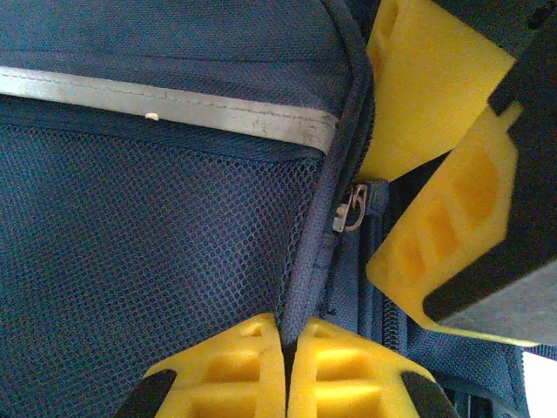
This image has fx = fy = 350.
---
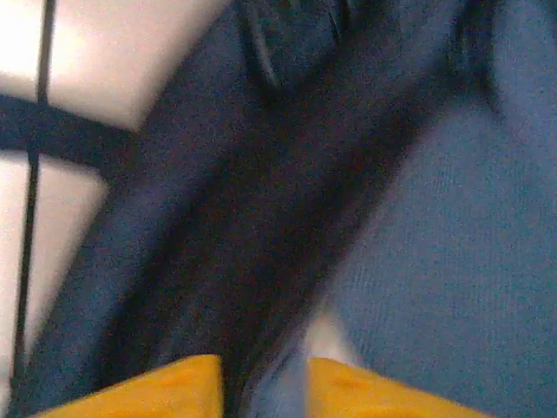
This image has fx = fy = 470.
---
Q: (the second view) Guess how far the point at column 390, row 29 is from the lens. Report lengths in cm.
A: The point at column 390, row 29 sits about 20.6 centimetres away.
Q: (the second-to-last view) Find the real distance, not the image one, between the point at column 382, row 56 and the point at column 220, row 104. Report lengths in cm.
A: Around 4.8 centimetres, point to point.
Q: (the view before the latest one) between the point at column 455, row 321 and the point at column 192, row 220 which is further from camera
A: It would be the point at column 192, row 220.
